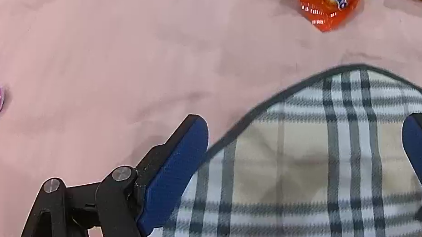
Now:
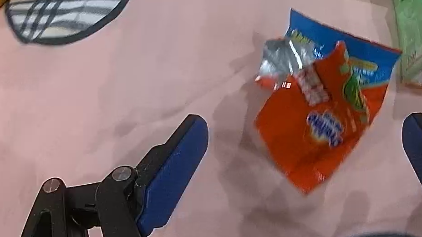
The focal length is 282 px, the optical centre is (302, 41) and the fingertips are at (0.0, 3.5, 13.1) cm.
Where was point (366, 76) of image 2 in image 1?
out of view
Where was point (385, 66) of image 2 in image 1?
out of view
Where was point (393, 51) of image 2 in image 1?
out of view
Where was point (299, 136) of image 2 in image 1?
out of view
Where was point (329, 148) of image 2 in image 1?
[338, 8]
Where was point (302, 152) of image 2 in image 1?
[321, 6]
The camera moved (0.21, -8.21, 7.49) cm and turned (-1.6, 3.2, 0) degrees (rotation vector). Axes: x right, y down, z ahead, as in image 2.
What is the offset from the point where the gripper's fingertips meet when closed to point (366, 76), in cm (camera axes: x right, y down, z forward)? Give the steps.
In image 1: out of view, so can't triangulate
Depth ≈ 14.8 cm
Right of the camera ≈ 3.5 cm
Down from the camera ≈ 1.9 cm
Offset = (right, down, depth) − fingertips = (3.5, 1.9, 14.8) − (0.0, 3.5, 13.1) = (3.5, -1.6, 1.7) cm
Between the fingers? no
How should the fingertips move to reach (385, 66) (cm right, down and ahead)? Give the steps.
In image 1: out of view, so can't triangulate
Depth ≈ 14.8 cm
Right of the camera ≈ 4.5 cm
Down from the camera ≈ 1.4 cm
Offset = (right, down, depth) − fingertips = (4.5, 1.4, 14.8) − (0.0, 3.5, 13.1) = (4.5, -2.1, 1.7) cm
Between the fingers? no
